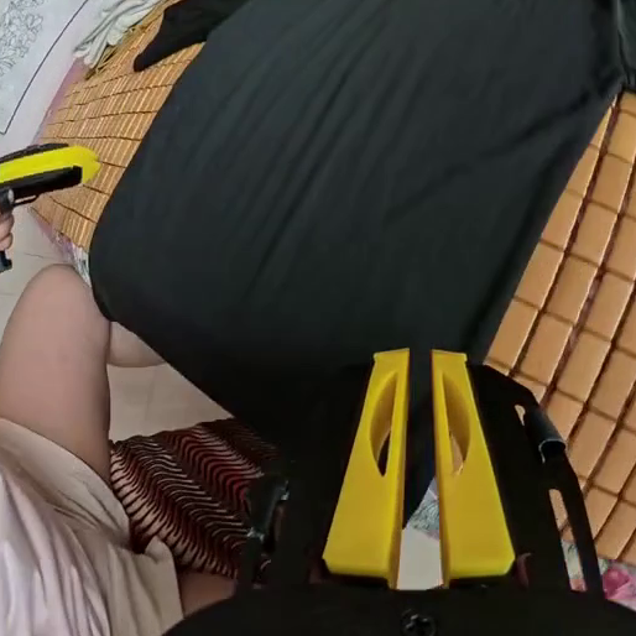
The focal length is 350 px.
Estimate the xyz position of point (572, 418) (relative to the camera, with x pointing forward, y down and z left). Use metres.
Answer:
(0.137, 0.050, -0.126)

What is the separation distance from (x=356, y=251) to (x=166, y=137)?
0.27 m

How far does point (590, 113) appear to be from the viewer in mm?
142

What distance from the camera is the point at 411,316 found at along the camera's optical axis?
0.600 feet

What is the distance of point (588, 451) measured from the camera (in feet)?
0.43

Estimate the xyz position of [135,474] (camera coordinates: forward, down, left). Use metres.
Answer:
(0.362, 0.169, 0.223)

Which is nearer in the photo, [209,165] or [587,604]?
[587,604]

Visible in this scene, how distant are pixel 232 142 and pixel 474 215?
0.21 m

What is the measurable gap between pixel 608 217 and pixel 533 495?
0.17 m

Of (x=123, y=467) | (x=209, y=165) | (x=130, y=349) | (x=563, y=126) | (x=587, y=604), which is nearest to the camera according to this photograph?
(x=587, y=604)

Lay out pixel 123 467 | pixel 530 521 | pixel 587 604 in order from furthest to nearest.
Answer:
pixel 123 467
pixel 530 521
pixel 587 604

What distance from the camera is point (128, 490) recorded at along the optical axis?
0.34 meters

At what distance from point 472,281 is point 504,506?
5.28 inches

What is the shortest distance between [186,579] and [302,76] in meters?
0.43

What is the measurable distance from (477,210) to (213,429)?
465 millimetres

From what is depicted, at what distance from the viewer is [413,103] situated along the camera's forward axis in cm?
19.5

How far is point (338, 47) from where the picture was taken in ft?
0.75

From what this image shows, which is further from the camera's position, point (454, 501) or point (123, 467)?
point (123, 467)

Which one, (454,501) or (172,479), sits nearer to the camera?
(454,501)

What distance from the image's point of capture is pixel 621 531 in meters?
0.11

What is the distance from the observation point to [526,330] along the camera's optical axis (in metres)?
0.15

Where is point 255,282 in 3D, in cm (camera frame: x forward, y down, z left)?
(24.0, -2.4, 4.3)

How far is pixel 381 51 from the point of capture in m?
0.21
